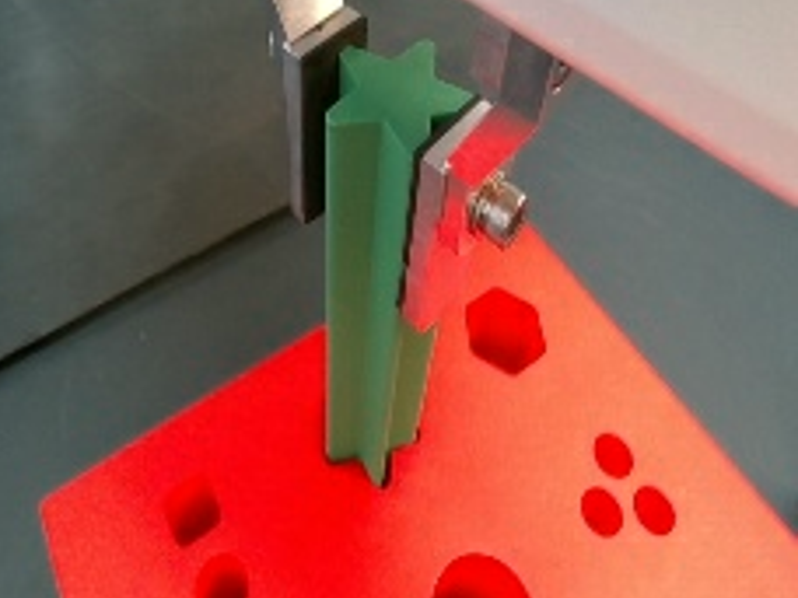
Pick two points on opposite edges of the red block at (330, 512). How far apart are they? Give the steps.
Actual size ≈ 26.6 cm
Endpoints: (43, 512), (771, 512)
Size in the image = 771 − 43 = 728 px
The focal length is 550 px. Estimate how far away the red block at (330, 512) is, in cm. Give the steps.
Depth = focal length × actual size / size in the image = 550 × 26.6 / 728 = 20.1 cm
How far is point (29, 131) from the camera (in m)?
0.266
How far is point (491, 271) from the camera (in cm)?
25.2
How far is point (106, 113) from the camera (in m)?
0.278
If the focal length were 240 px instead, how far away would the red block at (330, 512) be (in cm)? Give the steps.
Depth = focal length × actual size / size in the image = 240 × 26.6 / 728 = 8.8 cm
